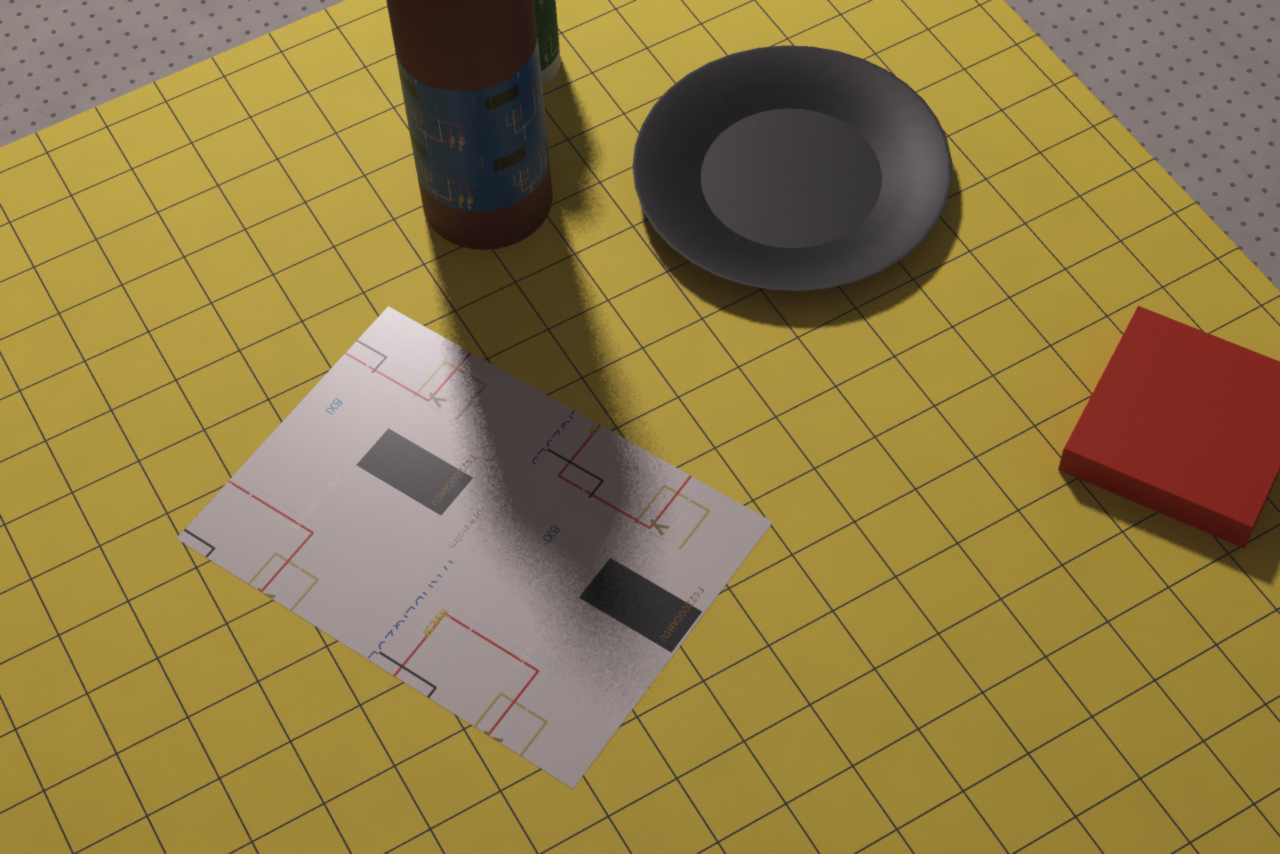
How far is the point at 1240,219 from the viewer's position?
2331mm

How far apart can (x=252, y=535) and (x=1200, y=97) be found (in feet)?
4.839

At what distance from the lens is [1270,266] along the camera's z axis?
7.529ft

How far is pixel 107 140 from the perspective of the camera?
1.495m

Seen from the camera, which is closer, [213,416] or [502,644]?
[502,644]

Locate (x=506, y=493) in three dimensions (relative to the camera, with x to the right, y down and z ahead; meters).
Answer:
(-0.082, 0.041, 1.328)

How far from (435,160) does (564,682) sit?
34.8 centimetres

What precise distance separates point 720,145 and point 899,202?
0.429ft

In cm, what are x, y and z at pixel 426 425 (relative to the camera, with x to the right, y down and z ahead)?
(-13.4, -0.1, 135.7)

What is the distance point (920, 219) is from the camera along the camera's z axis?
1417 millimetres

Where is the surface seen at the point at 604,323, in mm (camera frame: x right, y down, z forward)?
(-23, -67, 1397)

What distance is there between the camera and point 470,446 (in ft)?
4.422

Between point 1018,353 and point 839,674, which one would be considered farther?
point 1018,353

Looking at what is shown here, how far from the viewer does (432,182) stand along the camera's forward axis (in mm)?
1393

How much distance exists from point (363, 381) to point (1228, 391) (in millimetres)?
540

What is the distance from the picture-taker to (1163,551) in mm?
1293

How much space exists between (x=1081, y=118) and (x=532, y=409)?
17.24 inches

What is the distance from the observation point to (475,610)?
1284mm

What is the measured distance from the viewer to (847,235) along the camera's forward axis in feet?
4.676

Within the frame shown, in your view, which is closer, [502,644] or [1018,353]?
[502,644]

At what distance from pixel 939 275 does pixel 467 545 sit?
360mm
